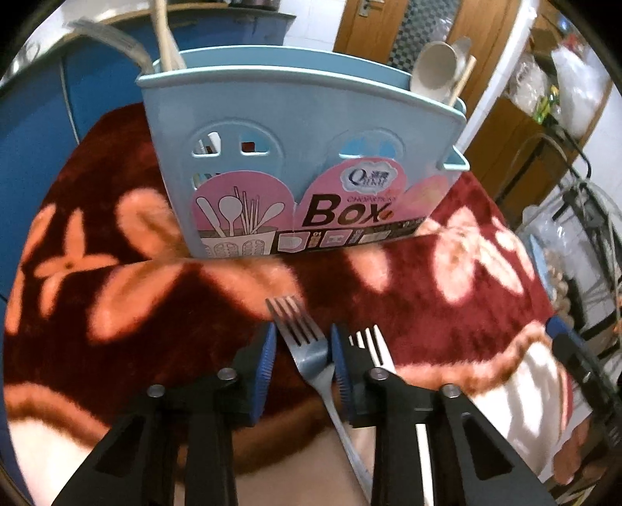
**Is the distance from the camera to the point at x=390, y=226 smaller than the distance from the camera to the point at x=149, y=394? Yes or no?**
No.

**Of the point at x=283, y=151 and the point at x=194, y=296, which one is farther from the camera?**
The point at x=194, y=296.

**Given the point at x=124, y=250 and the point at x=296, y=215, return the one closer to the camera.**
The point at x=296, y=215.

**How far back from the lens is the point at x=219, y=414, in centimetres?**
6 centimetres.

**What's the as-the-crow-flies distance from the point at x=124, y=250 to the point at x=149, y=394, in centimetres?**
13 centimetres.

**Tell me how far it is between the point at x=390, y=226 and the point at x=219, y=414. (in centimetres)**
15 centimetres.

